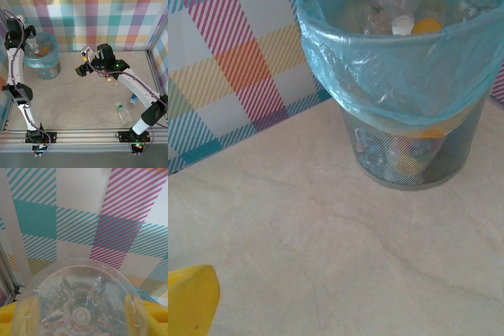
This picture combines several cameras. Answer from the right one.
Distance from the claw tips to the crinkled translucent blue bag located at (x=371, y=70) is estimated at 24.9 centimeters.
